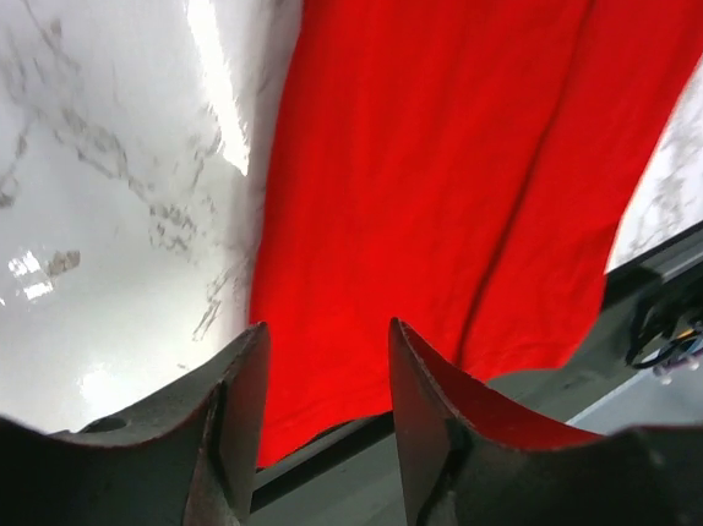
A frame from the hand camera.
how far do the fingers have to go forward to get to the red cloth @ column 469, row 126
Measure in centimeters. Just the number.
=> 9.2
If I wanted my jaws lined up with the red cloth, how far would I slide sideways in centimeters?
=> 5.9 to the right
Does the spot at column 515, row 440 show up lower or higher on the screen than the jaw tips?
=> lower
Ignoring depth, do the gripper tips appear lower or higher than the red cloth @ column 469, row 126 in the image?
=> lower
